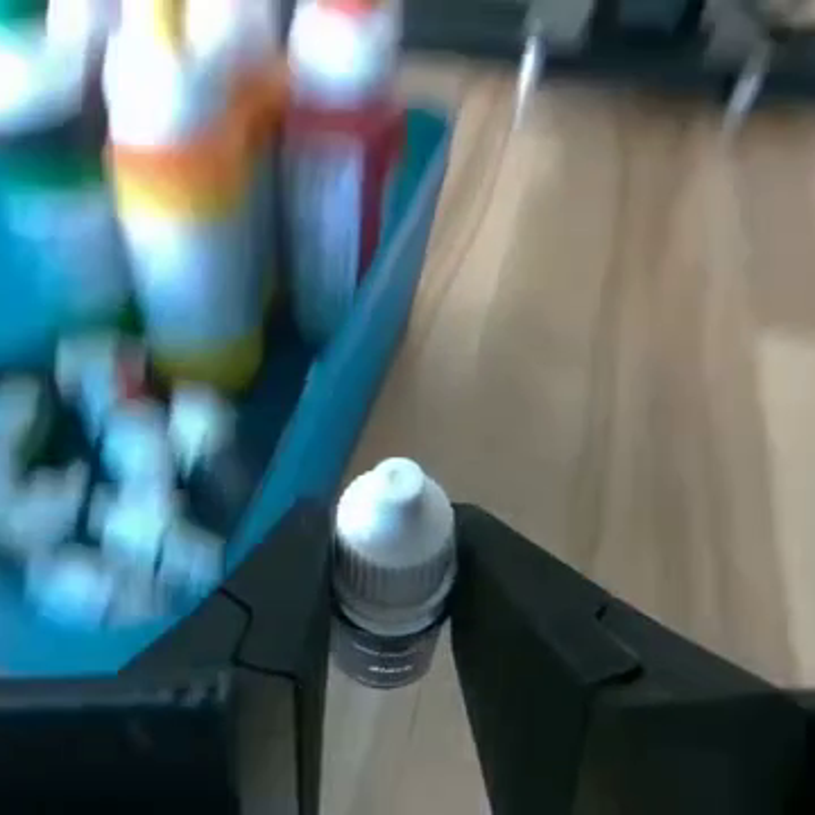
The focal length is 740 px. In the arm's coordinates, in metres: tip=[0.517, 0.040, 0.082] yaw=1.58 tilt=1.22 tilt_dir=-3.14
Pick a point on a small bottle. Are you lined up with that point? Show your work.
Small bottle: pixel (390, 576)
Where the gripper would land, going straight down: (385, 748)
Gap right in the picture ≈ -0.004 m
Gap up in the picture ≈ -0.018 m (as if seen from straight overhead; perspective puts the point's pixel above the landing spot)
Picture right, in the arm's axes = (cos(yaw), sin(yaw)) = (cos(1.58), sin(1.58)) = (-0.009, 1.000)
Picture up, in the arm's axes = (-sin(yaw), cos(yaw)) = (-1.000, -0.009)
Move = gap right × picture right + gap up × picture up = -0.004 × (-0.009, 1.000) + (-0.018) × (-1.000, -0.009) = (0.018, -0.004) m
New position = tip + move = (0.517, 0.040) + (0.018, -0.004) = (0.535, 0.036) m
Length of the move = √(0.018² + (-0.004)²) = 0.018 m
Lined up (within 0.02 m)? 0.018 < 0.02, so yes
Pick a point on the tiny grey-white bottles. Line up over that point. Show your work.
Tiny grey-white bottles: pixel (64, 510)
Where the gripper would land, going straight down: (385, 748)
Gap right in the picture ≈ -0.078 m
Gap up in the picture ≈ 0.050 m
Picture right, in the arm's axes = (cos(yaw), sin(yaw)) = (cos(1.58), sin(1.58)) = (-0.009, 1.000)
Picture up, in the arm's axes = (-sin(yaw), cos(yaw)) = (-1.000, -0.009)
Move = gap right × picture right + gap up × picture up = -0.078 × (-0.009, 1.000) + 0.050 × (-1.000, -0.009) = (-0.049, -0.078) m
New position = tip + move = (0.517, 0.040) + (-0.049, -0.078) = (0.468, -0.038) m
Length of the move = √((-0.049)² + (-0.078)²) = 0.092 m
Lined up before moving (within 0.02 m)? 0.092 ≥ 0.02, so no
